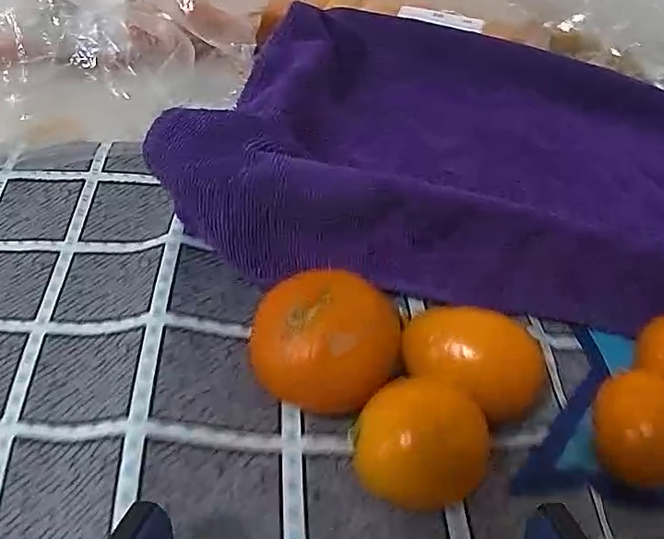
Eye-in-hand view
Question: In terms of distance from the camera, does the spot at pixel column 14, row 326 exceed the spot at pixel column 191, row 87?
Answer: no

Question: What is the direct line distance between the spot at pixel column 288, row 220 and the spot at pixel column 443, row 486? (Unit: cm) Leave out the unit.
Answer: 9.3

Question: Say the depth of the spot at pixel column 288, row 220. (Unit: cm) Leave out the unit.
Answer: 17.7

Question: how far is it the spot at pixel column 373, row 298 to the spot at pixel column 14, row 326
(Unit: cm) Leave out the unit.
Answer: 11.9

